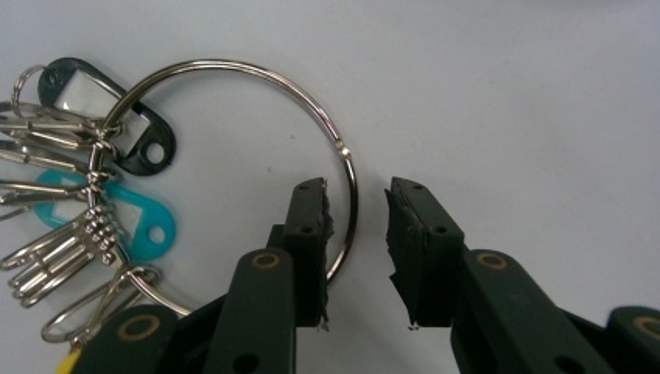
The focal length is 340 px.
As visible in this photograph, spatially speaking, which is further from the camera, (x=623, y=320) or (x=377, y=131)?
(x=377, y=131)

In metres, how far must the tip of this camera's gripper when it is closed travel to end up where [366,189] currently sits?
0.009

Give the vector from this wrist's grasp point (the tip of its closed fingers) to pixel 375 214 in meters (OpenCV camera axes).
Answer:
(0.008, 0.003, 0.007)

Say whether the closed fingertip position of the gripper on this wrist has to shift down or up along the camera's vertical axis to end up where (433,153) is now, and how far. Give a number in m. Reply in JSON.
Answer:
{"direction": "up", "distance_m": 0.018}

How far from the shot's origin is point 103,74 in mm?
113

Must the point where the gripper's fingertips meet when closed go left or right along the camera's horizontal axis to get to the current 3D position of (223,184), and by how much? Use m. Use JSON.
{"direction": "left", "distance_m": 0.046}

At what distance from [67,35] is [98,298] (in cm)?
9.1

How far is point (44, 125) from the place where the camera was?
11.1 centimetres

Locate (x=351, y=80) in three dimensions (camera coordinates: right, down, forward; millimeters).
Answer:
(7, -36, 115)

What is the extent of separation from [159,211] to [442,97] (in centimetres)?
10.5

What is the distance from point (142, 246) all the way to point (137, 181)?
0.90 inches

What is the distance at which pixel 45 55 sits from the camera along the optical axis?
4.44 inches

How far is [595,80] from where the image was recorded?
0.379 ft

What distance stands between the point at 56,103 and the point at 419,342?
15.1 centimetres

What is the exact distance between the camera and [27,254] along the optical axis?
11.3 centimetres

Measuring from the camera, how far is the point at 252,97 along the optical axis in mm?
115

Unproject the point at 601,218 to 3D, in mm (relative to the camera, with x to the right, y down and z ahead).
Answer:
(98, 12, 121)

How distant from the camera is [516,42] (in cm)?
11.4

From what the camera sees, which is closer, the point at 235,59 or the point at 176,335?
the point at 176,335

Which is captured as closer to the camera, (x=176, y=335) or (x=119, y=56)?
(x=176, y=335)

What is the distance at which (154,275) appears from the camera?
0.392ft

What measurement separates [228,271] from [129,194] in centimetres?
4.3

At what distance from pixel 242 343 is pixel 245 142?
78 millimetres

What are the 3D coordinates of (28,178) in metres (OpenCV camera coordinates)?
(-0.104, -0.003, 0.117)

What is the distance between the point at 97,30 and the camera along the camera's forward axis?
112 mm
